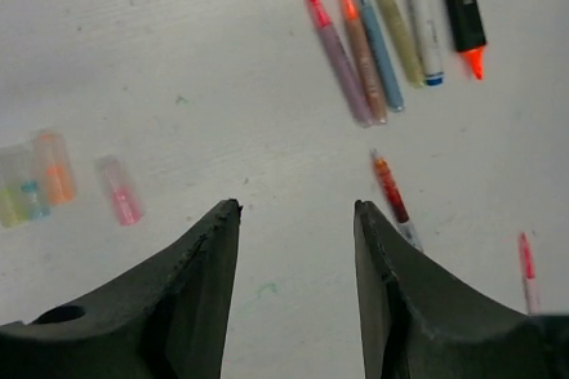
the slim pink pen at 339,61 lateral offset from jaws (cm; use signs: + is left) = -1.5
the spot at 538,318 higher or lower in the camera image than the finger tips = lower
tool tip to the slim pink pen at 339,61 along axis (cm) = 18.7
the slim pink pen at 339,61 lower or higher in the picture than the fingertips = higher
